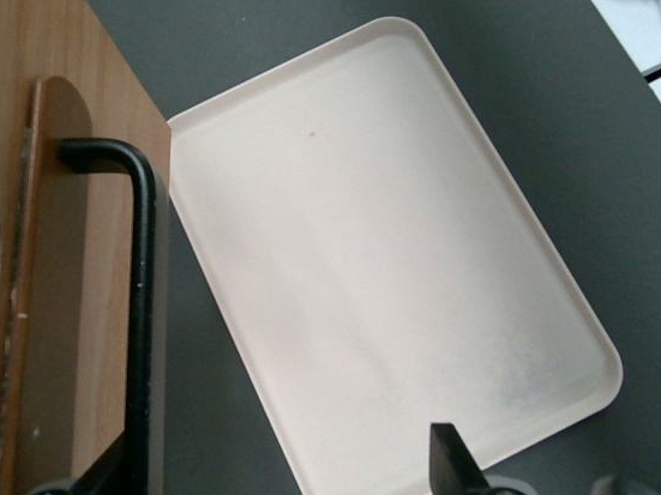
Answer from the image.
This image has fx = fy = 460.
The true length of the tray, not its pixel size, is 37.6 centimetres.
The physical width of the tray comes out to 26.4 centimetres.
